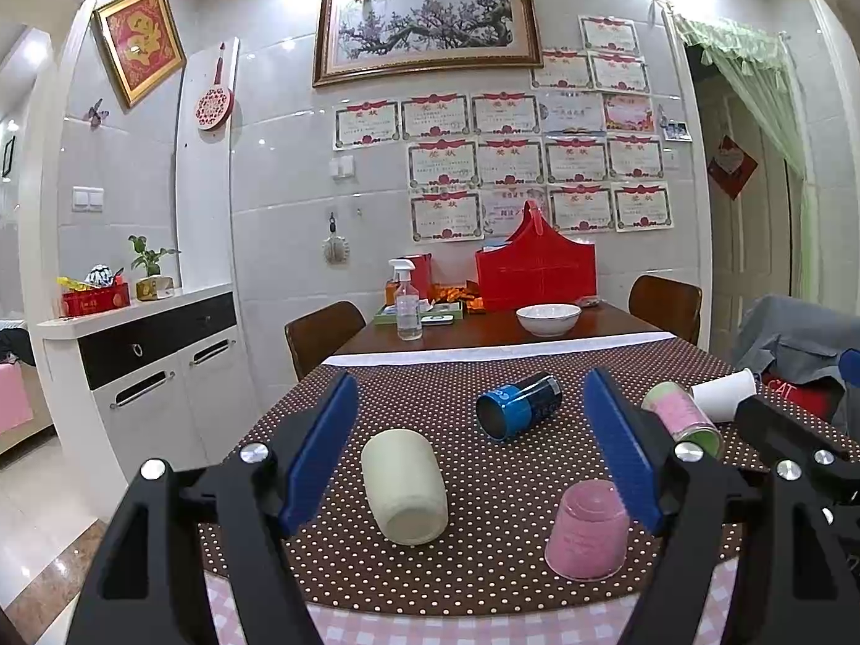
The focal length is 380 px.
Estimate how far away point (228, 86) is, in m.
1.364
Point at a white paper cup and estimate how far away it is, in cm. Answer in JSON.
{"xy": [402, 476], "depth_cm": 29.8}
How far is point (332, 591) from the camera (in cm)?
21.4
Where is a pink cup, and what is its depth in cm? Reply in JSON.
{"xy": [587, 543], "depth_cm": 22.0}
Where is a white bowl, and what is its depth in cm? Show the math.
Location: (542, 320)
Edge pixels: (518, 320), (576, 320)
Size in pixels = 576 - 518 = 58 px
Actual size ≈ 14.8 cm
Distance = focal length × actual size / size in pixels = 380 × 14.8 / 58 = 97.0 cm
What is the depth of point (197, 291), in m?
1.223
